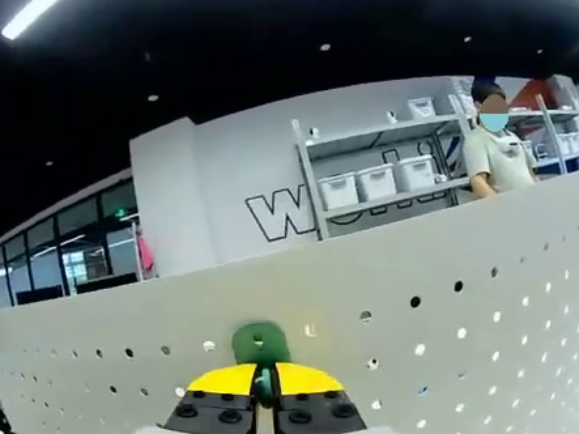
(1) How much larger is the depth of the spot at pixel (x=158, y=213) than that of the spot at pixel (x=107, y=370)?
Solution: 7.7 feet
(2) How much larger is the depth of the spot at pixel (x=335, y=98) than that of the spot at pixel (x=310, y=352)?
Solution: 8.6 feet
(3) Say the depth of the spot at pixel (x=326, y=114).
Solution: 8.9 feet
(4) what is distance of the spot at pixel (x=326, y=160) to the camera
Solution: 8.5 feet
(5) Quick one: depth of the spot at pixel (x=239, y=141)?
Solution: 8.9 feet
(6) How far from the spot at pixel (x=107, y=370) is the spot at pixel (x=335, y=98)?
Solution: 9.8 feet
